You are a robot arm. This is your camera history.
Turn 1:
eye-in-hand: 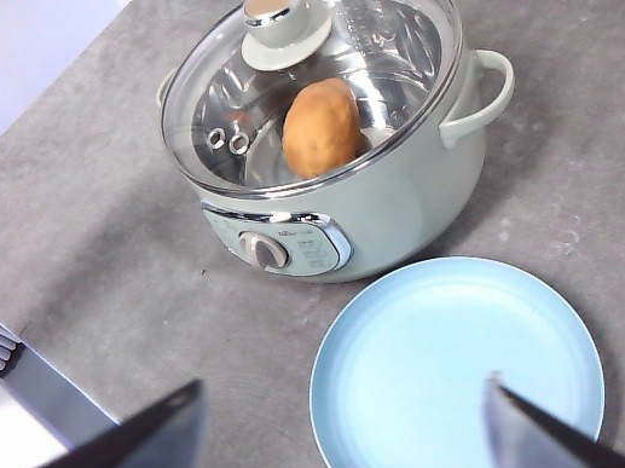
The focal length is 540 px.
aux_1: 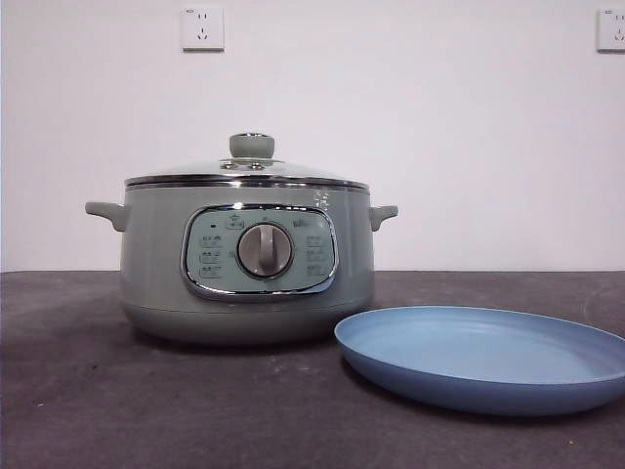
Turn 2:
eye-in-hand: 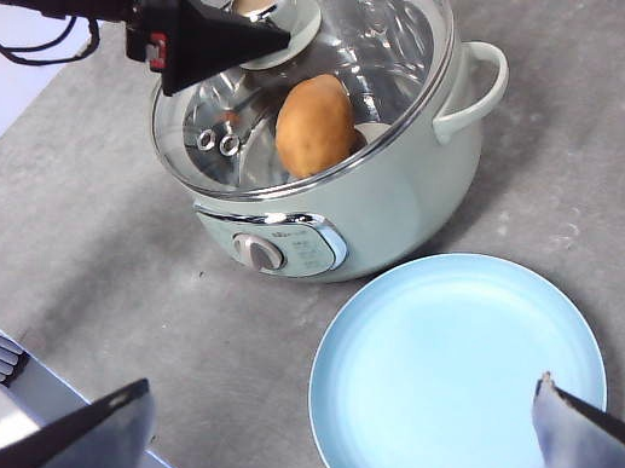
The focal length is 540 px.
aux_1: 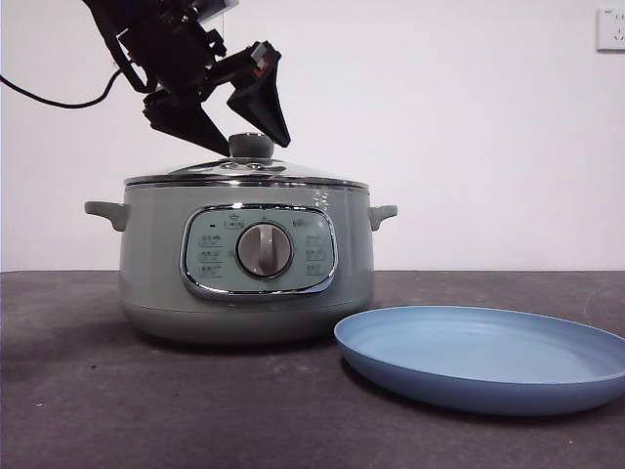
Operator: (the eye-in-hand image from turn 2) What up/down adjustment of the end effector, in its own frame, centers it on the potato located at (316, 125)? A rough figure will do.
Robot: Looking through the wrist camera, the vertical separation between the gripper's forward line and the potato located at (316, 125) is 4 centimetres up.
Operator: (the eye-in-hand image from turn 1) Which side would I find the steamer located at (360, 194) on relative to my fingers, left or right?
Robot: The steamer located at (360, 194) lies to the gripper's right.
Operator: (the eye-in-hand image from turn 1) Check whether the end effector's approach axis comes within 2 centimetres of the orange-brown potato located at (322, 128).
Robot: nope
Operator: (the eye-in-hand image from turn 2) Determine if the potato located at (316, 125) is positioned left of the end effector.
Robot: yep
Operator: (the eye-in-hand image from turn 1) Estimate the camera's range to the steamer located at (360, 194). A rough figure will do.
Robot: Along the camera's viewing axis, the steamer located at (360, 194) is 37 centimetres out.
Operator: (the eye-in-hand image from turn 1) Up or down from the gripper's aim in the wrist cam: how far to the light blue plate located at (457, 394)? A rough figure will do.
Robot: In gripper coordinates, the vertical delta from the gripper's pointing axis to the light blue plate located at (457, 394) is 14 centimetres down.
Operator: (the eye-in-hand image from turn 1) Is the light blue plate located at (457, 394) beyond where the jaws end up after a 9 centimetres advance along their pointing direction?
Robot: yep
